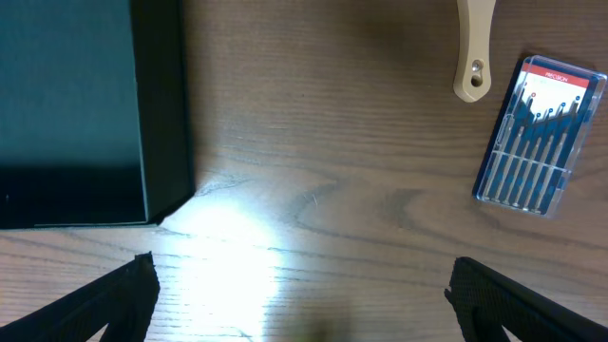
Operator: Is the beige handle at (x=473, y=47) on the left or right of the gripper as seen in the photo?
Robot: Right for the beige handle at (x=473, y=47).
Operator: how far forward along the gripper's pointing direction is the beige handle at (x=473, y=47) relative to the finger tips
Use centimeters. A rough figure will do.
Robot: 20 centimeters more.
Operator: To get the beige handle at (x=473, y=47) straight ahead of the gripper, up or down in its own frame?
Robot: You'd move up.
